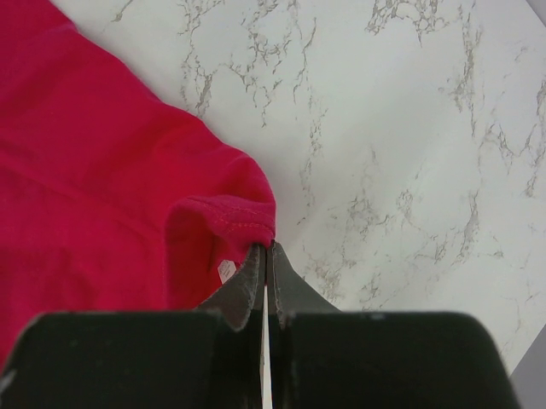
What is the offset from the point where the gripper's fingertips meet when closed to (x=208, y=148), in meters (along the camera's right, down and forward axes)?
(-0.043, -0.061, 0.090)

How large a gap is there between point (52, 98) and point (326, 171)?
20.6 centimetres

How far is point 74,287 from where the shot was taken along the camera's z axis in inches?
8.90

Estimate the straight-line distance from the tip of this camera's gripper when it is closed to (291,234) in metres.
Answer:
0.137

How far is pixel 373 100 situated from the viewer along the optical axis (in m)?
0.288

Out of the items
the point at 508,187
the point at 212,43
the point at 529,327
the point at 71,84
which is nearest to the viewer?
the point at 71,84

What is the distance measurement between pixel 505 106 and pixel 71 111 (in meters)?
0.379

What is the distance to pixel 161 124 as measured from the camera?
0.232 m

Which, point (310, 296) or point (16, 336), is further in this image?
point (16, 336)

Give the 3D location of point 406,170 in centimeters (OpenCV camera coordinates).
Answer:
(12.4, -3.2, 30.5)

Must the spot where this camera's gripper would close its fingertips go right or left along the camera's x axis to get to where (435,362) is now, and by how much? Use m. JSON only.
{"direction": "right", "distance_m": 0.017}

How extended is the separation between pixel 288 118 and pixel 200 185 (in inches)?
3.73

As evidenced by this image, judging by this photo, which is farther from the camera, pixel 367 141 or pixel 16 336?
pixel 367 141

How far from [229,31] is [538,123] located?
0.320 m

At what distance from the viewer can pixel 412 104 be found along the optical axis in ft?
0.979

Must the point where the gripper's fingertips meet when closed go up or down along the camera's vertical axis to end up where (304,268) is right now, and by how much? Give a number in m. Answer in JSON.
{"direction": "down", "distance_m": 0.035}

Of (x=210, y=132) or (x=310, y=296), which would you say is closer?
(x=310, y=296)

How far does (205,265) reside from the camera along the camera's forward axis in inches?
8.50

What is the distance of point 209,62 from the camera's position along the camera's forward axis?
25.2 centimetres

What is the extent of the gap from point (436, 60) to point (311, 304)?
30.2 cm

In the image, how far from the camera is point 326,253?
0.294 meters

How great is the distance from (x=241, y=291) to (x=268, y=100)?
205 mm

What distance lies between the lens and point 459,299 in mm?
338

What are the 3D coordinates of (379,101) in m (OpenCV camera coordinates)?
(0.094, -0.090, 0.290)

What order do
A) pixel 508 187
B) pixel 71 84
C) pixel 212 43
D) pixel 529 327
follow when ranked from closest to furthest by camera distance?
pixel 71 84 < pixel 212 43 < pixel 508 187 < pixel 529 327

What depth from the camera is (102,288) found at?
0.757 ft

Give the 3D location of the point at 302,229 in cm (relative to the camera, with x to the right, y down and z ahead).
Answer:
(2.6, 2.1, 28.6)
